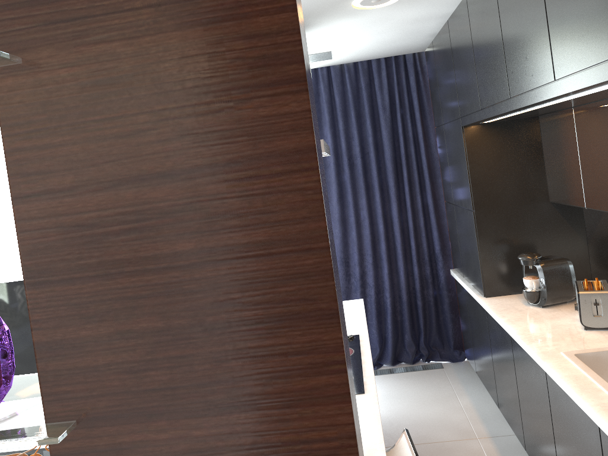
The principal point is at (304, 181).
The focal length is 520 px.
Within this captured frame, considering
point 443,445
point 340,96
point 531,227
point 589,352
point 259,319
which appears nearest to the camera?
point 259,319

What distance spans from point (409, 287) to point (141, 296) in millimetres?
4179

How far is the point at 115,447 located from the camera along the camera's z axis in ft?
1.52

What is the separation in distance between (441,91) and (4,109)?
3624mm

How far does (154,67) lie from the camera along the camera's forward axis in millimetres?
451

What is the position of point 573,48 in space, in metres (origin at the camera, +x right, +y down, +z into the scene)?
(0.86, -0.42, 1.67)

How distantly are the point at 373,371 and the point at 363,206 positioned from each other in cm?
205

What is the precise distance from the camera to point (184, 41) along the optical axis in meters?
0.45

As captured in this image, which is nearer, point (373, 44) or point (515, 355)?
point (515, 355)

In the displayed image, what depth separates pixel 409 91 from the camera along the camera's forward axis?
172 inches

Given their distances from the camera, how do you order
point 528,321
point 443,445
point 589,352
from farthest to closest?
point 443,445
point 528,321
point 589,352

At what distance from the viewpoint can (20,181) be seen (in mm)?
463

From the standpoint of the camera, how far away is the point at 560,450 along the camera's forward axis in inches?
91.0

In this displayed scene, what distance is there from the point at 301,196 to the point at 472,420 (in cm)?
345

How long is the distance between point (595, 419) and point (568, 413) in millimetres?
368

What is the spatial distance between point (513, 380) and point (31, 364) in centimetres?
291

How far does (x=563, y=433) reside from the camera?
225 centimetres

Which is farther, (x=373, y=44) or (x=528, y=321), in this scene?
(x=373, y=44)

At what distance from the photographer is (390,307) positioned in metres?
4.35

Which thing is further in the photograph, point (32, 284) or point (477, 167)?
point (477, 167)

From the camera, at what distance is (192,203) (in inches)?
17.8

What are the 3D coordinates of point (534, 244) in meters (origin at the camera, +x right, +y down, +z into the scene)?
(1.46, 0.40, 3.32)

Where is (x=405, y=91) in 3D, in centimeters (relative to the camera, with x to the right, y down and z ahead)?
(83, -74, 432)
